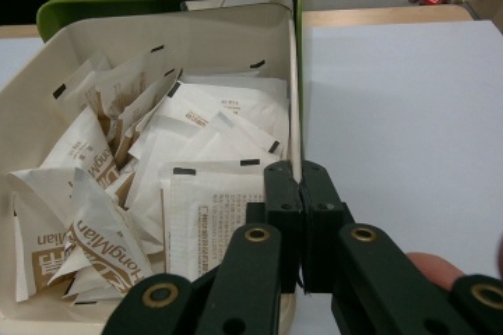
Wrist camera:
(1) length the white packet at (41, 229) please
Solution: It measures roughly 45 mm.
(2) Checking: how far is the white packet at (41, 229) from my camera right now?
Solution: About 150 mm.
